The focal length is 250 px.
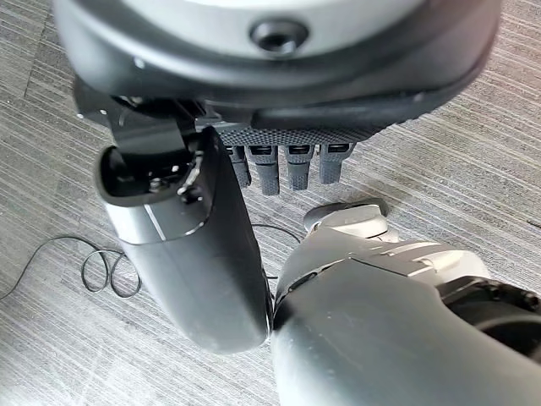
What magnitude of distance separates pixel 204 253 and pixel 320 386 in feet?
0.184

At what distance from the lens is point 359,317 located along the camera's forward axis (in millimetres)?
95

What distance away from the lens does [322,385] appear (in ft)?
0.258

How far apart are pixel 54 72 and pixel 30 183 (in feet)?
0.973

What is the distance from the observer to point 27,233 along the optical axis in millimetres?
709

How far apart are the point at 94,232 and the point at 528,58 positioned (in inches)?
41.43

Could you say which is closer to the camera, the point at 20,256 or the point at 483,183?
the point at 483,183

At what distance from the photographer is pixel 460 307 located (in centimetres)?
10.7

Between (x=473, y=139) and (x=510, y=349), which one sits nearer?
(x=510, y=349)

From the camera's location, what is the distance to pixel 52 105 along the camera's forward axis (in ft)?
2.127

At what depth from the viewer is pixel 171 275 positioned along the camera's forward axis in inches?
2.63

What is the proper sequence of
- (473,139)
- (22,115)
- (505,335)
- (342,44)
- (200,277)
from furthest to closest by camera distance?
(22,115) > (473,139) > (505,335) > (200,277) > (342,44)

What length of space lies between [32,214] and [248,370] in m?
0.715

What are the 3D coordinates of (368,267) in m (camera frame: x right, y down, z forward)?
(0.048, 0.027, 0.125)

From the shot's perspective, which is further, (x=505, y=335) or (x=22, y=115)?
(x=22, y=115)

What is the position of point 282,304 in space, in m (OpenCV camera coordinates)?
(0.007, 0.046, 0.126)

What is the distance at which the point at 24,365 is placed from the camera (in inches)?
30.39

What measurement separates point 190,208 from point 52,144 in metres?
0.829

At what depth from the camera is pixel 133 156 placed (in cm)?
5.9

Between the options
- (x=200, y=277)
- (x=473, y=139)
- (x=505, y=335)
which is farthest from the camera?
(x=473, y=139)

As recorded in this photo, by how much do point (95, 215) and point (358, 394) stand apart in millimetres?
758

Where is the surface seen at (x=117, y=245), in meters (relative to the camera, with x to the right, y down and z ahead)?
(-0.394, 0.088, 0.662)

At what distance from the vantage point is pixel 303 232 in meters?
0.581
